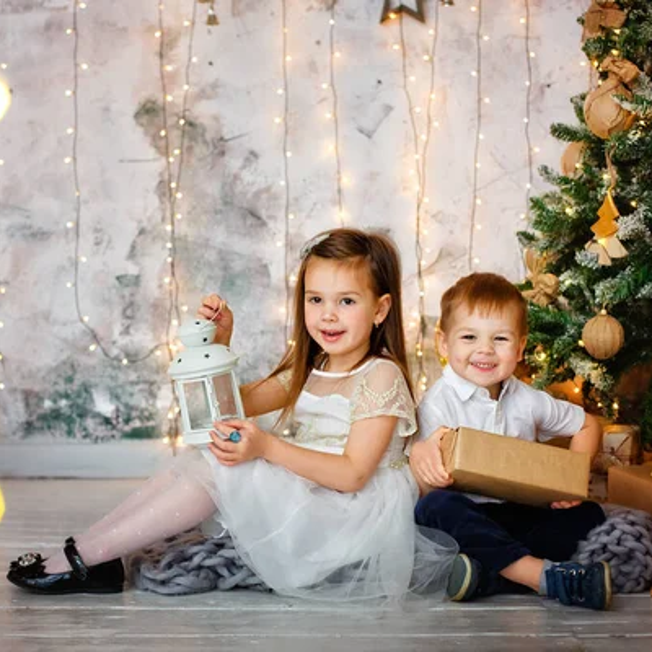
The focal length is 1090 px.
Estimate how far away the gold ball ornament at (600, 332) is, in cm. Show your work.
Opposite edges: (617, 319), (587, 353)
Actual size ≈ 11.9 cm
Apparent size = √((617 − 587)² + (353 − 319)²) = 45 px
Distance = focal length × actual size ÷ apparent size = 1090 × 11.9 ÷ 45 = 288.2 cm
